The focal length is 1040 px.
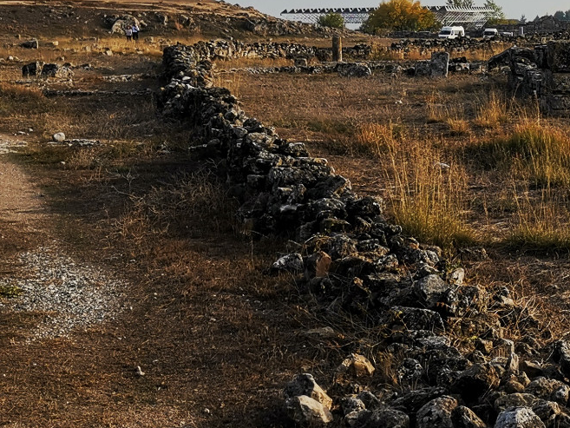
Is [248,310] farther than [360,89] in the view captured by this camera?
No

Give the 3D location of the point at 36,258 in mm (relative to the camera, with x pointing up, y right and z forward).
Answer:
(-370, -2149, 9459)

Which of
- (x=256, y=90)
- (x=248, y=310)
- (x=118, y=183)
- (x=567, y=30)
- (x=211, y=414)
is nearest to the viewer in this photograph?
(x=211, y=414)

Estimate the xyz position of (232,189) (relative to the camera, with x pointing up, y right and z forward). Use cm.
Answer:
(28, -55, 1147)

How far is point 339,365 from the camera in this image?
639 centimetres

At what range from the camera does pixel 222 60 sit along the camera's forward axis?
123ft

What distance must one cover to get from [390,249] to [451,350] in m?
2.24

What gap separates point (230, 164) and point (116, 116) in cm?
809

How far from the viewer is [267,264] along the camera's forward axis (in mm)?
8848

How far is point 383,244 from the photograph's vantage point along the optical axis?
8.33 meters

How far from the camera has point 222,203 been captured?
1101cm

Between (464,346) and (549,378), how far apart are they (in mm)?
785

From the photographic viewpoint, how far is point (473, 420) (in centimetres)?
511

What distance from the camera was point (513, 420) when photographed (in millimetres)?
4875

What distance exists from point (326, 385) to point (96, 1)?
7608 cm

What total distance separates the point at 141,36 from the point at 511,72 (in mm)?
34927

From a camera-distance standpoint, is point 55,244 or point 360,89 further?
point 360,89

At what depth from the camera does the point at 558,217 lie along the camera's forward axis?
9.64m

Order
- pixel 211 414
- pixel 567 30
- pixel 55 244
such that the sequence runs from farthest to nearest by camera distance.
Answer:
pixel 567 30 > pixel 55 244 > pixel 211 414

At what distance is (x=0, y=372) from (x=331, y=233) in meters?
3.07

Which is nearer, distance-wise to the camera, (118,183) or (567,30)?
(118,183)

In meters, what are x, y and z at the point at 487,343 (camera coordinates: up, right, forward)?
(-0.79, 1.24, 6.31)

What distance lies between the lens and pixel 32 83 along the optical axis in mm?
26102
